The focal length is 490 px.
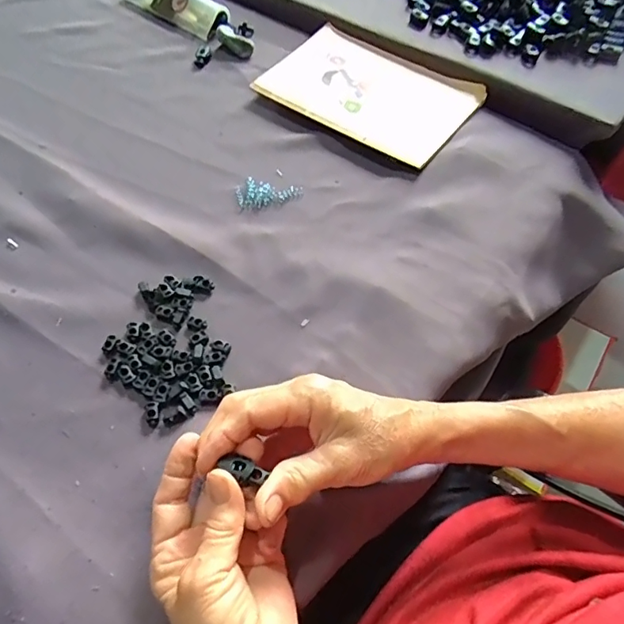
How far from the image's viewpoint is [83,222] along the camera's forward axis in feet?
1.449

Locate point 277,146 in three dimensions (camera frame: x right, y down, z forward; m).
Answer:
(-0.035, -0.167, 0.501)

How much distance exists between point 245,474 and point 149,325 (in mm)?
168

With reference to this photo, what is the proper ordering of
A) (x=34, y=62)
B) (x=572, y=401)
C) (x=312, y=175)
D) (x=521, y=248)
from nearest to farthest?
(x=572, y=401), (x=521, y=248), (x=312, y=175), (x=34, y=62)

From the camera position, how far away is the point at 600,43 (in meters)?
0.527

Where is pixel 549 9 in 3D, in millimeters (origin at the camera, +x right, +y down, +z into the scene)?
(264, -337, 549)

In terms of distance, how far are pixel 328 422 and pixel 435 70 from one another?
1.449ft

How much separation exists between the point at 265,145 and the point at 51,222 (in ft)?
0.706

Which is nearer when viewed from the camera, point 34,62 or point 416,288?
point 416,288

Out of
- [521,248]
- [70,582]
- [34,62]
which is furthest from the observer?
[34,62]

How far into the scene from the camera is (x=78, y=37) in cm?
60.6

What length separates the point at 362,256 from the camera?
0.420m

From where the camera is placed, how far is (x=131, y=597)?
11.28 inches

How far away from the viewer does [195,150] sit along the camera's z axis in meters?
0.494

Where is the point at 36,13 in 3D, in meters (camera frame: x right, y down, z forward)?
(-0.354, -0.383, 0.635)

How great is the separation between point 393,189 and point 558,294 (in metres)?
0.188

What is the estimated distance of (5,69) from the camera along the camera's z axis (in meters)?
0.575

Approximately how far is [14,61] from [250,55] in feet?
0.913

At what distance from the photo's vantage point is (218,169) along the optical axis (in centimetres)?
48.2

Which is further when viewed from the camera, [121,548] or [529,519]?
[529,519]

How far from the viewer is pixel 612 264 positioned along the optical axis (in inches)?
19.13

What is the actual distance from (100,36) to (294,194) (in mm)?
365

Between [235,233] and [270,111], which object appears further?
[270,111]
